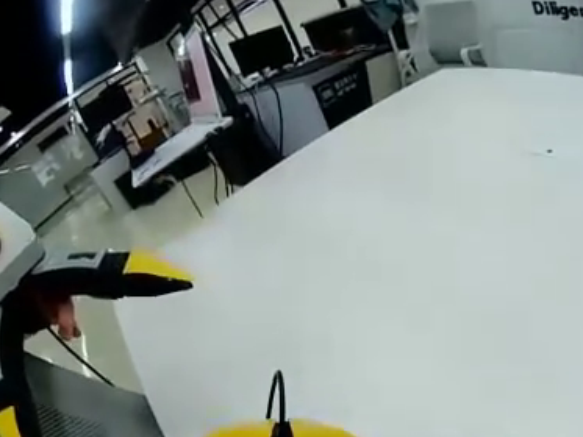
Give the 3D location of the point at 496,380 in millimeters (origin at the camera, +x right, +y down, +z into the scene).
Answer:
(146, 106, 178)

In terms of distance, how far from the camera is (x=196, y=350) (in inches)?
12.42

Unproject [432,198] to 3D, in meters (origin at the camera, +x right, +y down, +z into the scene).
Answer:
(0.175, -0.028, 0.386)

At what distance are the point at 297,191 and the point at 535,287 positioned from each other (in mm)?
387

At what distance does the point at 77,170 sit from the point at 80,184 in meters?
0.254

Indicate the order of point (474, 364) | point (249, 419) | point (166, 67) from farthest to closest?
1. point (166, 67)
2. point (249, 419)
3. point (474, 364)

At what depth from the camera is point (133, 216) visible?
3476 millimetres

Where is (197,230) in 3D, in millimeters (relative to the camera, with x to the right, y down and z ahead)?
(-164, 18, 564)

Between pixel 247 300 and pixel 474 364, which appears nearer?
pixel 474 364

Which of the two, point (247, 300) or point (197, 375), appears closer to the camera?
point (197, 375)

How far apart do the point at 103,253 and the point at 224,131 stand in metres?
0.559

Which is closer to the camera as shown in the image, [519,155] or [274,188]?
[519,155]

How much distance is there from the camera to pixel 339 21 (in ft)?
9.456

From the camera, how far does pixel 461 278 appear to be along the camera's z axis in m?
0.267

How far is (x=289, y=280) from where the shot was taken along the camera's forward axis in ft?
1.171

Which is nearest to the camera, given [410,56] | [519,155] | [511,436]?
[511,436]

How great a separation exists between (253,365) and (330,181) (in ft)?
1.080

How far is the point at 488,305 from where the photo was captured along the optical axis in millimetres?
232

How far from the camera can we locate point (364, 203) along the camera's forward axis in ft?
1.423

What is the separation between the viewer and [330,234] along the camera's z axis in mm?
401

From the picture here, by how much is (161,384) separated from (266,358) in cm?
12.0

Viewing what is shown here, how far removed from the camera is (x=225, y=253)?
45.6cm

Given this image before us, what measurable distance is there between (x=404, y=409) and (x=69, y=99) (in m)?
6.062
